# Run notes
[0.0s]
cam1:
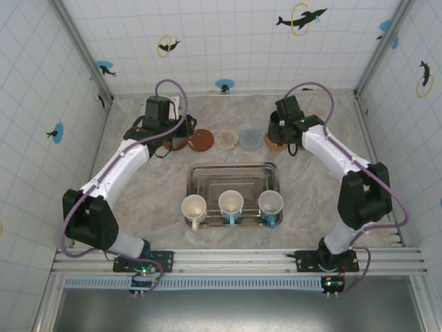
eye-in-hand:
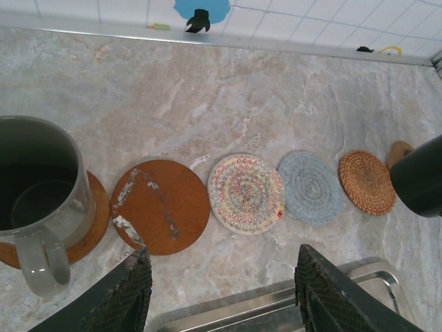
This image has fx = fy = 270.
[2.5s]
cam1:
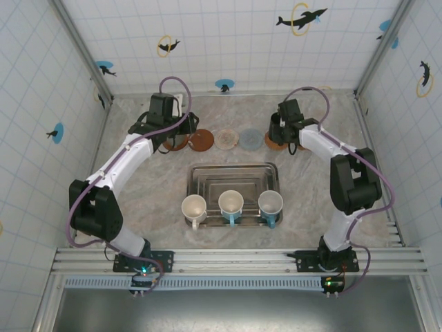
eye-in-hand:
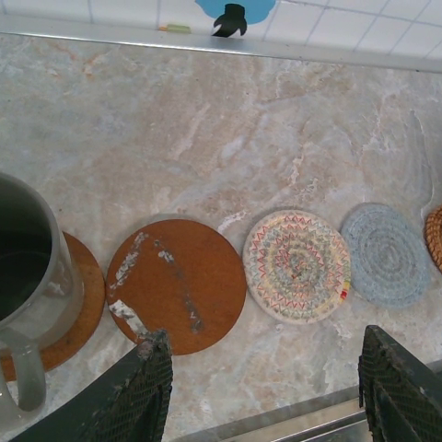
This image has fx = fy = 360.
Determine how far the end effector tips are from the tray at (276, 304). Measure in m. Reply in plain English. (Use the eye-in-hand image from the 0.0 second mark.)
Roughly 0.248 m.
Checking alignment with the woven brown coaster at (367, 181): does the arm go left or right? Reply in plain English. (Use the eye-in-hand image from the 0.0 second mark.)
I'd say right.
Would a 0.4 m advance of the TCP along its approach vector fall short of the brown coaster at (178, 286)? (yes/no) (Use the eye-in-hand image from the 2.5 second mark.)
no
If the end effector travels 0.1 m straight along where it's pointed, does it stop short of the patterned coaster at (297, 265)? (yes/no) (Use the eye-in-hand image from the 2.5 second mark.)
yes
